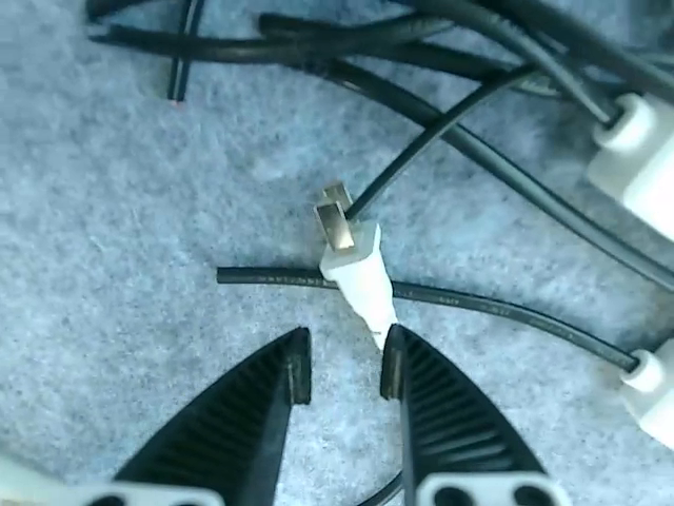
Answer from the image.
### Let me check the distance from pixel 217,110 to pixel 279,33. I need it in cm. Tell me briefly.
Pixel 279,33 lies at a distance from pixel 217,110 of about 2.7 cm.

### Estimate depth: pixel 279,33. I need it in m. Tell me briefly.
The depth of pixel 279,33 is 0.115 m.

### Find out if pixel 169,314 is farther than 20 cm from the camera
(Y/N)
N

